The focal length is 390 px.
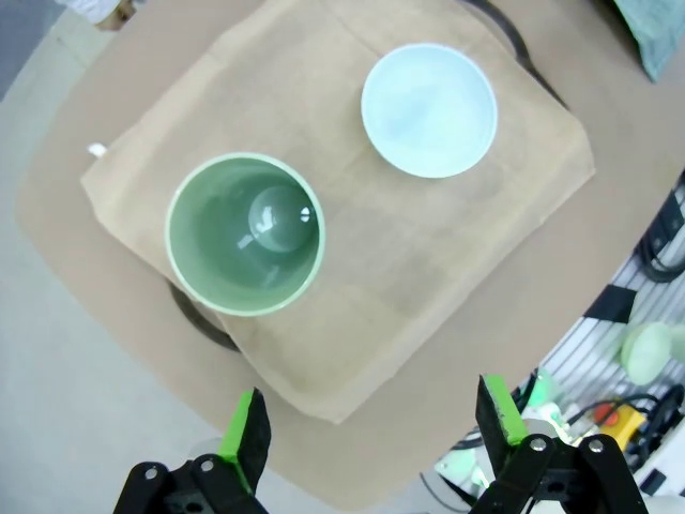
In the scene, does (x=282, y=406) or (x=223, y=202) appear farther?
(x=282, y=406)

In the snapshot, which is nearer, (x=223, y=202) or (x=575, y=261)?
(x=223, y=202)

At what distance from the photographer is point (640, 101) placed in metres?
0.344

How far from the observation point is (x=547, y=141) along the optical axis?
34.0cm

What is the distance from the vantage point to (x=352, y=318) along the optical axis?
0.366 meters

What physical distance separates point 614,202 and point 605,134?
0.080 meters

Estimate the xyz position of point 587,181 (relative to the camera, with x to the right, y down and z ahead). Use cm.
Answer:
(26.3, -10.7, 36.3)

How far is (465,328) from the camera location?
388 mm

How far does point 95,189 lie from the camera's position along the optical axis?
1.071 feet

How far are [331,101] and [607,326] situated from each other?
1.886ft

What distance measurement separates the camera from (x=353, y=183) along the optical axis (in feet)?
1.119

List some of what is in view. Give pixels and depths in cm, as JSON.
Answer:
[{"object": "green cup", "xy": [244, 233], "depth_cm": 31.8}]

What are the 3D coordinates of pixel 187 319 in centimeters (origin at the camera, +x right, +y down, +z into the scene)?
(-16.1, 4.1, 36.4)

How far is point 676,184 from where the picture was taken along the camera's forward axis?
511 mm

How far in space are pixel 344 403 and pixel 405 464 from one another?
0.124 meters

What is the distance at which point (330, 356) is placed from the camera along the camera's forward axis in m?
0.371

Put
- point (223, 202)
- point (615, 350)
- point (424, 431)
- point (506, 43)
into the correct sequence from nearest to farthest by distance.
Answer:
point (223, 202), point (506, 43), point (424, 431), point (615, 350)

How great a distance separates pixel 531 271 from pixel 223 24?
0.403 m
